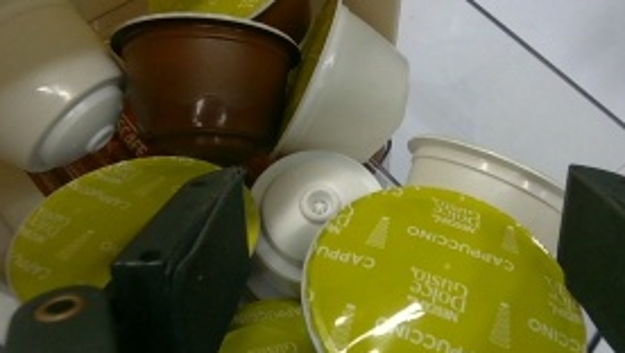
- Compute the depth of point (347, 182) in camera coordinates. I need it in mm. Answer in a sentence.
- The distance between the lens and point (347, 182) is 126 mm.
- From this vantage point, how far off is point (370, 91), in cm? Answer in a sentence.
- Point (370, 91) lies at roughly 13.1 cm from the camera.
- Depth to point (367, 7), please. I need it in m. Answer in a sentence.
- Looking through the camera, point (367, 7) is about 0.153 m away.
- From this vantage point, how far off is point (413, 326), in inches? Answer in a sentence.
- The z-distance from the camera to point (413, 326) is 3.2 in.
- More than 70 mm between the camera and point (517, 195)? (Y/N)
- Y.
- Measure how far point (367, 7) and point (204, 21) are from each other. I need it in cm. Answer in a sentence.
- The segment joining point (367, 7) and point (204, 21) has a length of 5.4 cm.
